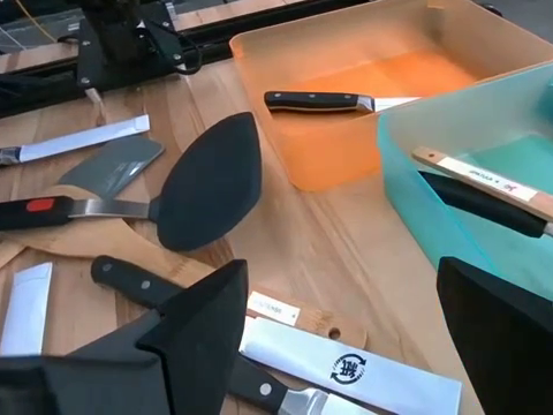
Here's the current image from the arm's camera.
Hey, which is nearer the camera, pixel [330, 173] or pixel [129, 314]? Pixel [129, 314].
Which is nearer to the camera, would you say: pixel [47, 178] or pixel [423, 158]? Pixel [423, 158].
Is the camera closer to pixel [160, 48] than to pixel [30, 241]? Nope.
